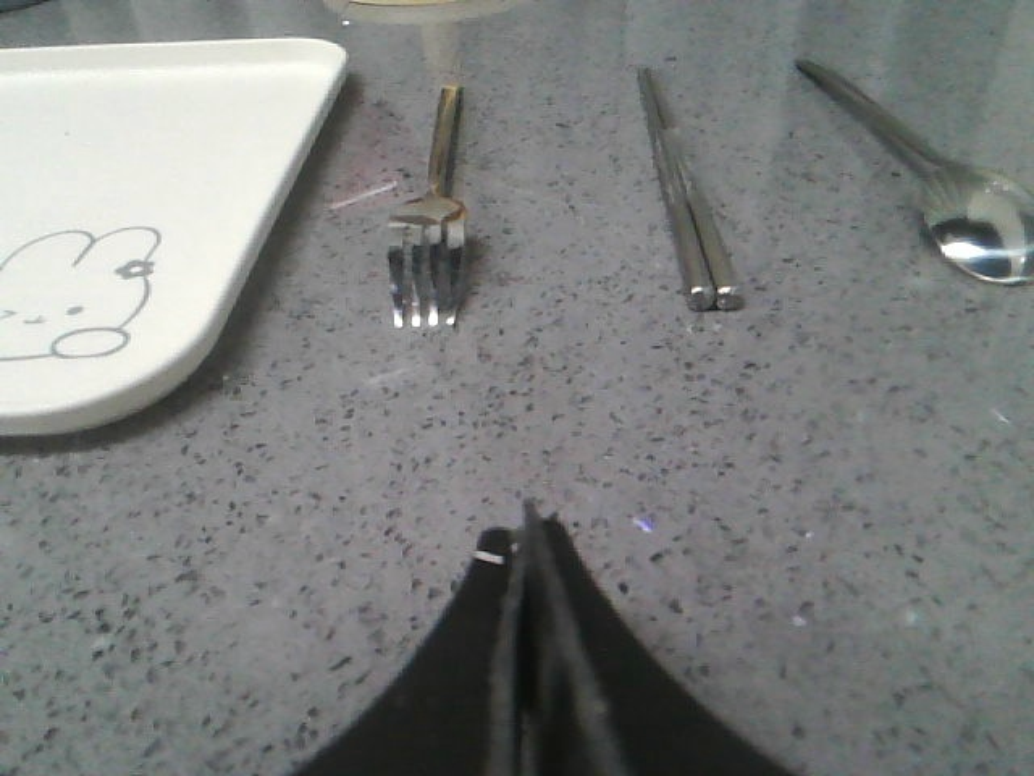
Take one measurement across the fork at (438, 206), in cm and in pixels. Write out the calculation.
Actual span ≈ 2.0 cm
Edge pixels: (401, 206), (464, 206)
Span in pixels = 464 - 401 = 63 px
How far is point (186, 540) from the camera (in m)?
0.165
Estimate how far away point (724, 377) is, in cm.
19.8
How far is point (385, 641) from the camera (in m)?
0.145
